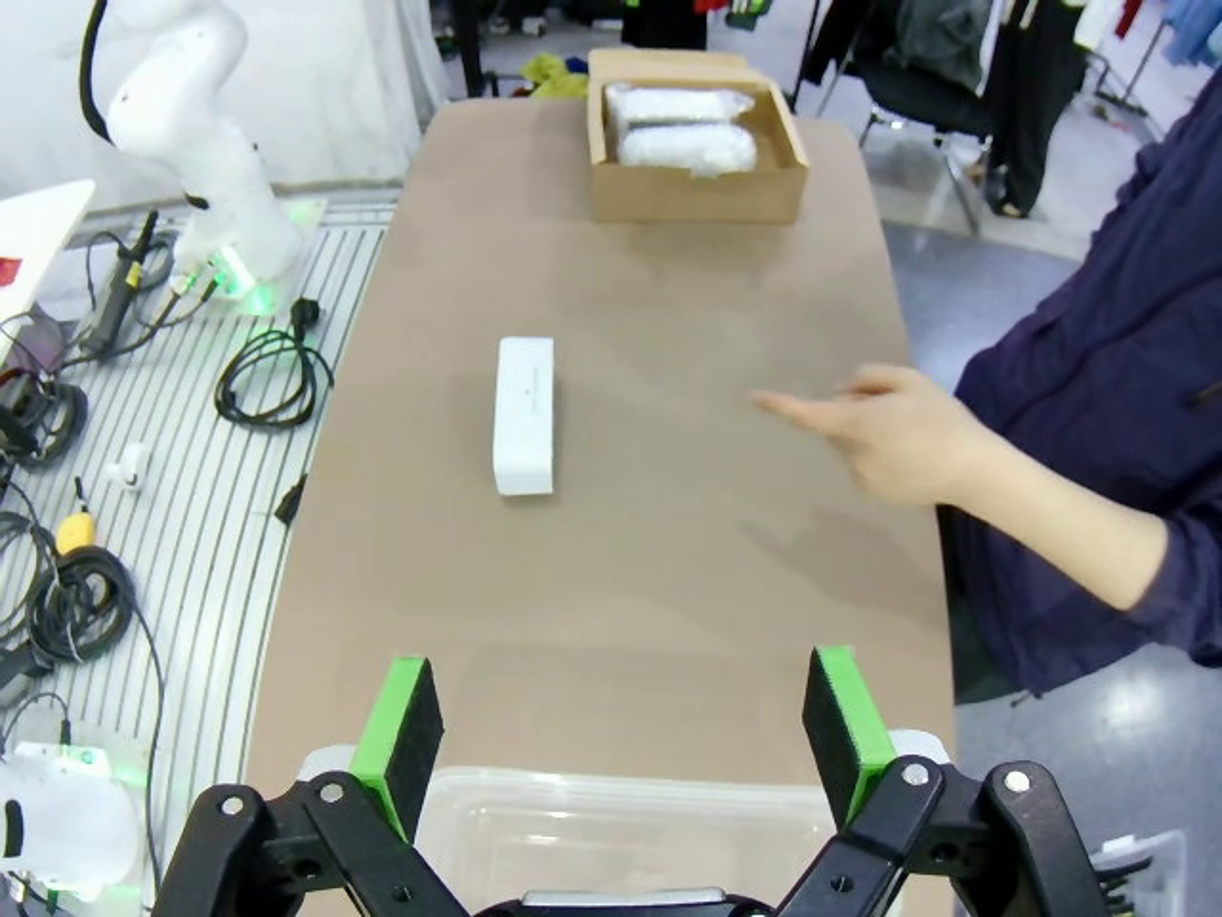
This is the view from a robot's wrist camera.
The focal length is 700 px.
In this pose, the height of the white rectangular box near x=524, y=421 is 7.2 centimetres.
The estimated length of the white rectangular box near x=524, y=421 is 13.8 centimetres.
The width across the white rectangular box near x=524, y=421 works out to 4.7 centimetres.
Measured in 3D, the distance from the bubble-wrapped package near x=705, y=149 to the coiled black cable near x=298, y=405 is 57.7 centimetres.
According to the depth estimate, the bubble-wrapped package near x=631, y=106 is 76.1 centimetres from the camera.
